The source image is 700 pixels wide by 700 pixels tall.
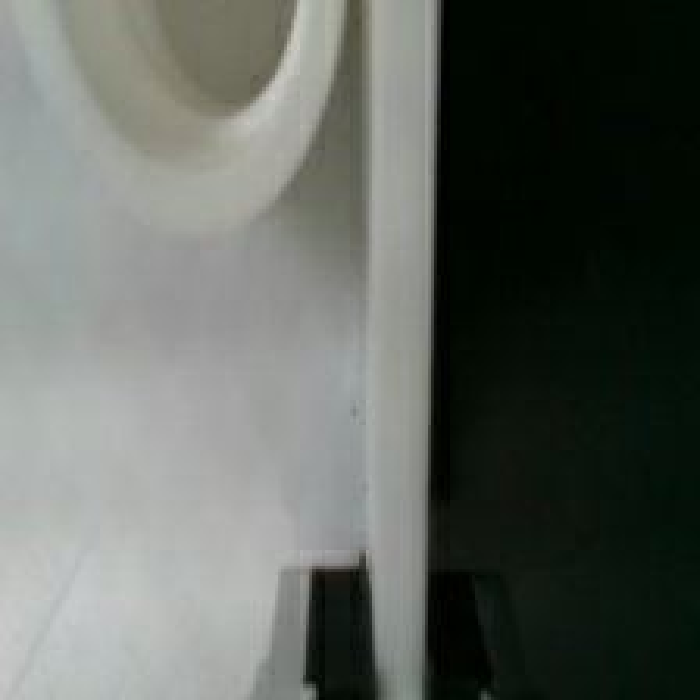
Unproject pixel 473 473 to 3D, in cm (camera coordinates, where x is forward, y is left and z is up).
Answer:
(9.9, -2.4, -1.5)

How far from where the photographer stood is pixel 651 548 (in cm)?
10.4

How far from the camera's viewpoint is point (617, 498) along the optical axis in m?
0.102

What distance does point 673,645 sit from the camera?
0.110 metres

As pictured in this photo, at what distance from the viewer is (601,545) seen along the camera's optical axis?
0.104m

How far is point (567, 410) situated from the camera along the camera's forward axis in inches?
3.85

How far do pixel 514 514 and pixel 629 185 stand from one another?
0.041 metres

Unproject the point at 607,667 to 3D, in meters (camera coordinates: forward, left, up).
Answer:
(0.110, -0.056, -0.040)

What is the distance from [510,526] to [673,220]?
44 millimetres

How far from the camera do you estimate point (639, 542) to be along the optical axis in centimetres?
10.4

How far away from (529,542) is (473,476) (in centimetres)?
1.5

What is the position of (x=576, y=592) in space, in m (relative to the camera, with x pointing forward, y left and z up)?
(0.106, -0.047, -0.030)

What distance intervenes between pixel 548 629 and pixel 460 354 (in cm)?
4.2

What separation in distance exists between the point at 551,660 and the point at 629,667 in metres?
0.018

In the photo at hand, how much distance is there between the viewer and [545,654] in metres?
0.108

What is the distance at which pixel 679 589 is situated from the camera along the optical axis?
10.7 cm

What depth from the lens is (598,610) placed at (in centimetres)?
10.7
